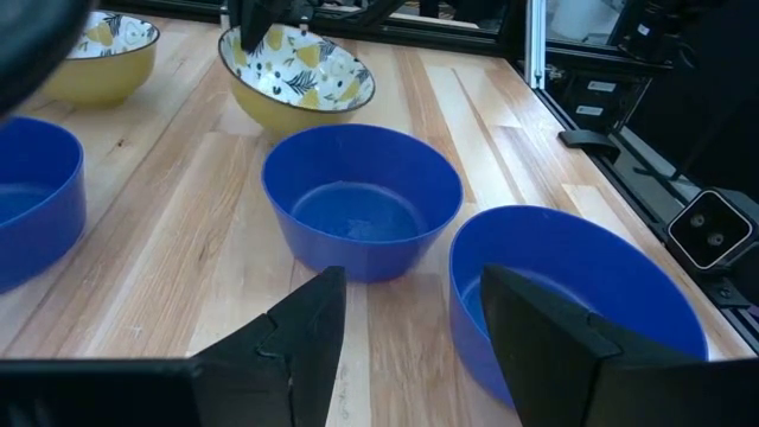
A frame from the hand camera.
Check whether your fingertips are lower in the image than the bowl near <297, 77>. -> Yes.
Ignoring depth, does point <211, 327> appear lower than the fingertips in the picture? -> Yes.
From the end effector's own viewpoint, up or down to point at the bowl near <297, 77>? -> Shift up, then it points at the bowl near <297, 77>.
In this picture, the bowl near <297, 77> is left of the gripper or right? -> left
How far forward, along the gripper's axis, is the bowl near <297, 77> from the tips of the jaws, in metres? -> The bowl near <297, 77>: 0.273 m.
